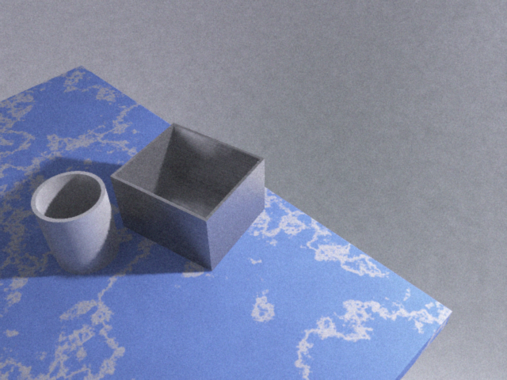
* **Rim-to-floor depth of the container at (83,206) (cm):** 8.8
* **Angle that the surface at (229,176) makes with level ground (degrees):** 90
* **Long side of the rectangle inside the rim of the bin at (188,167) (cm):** 12.5
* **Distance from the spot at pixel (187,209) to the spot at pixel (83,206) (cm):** 12.4
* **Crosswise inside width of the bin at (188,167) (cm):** 10.8
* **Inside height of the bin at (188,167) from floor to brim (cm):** 8.0
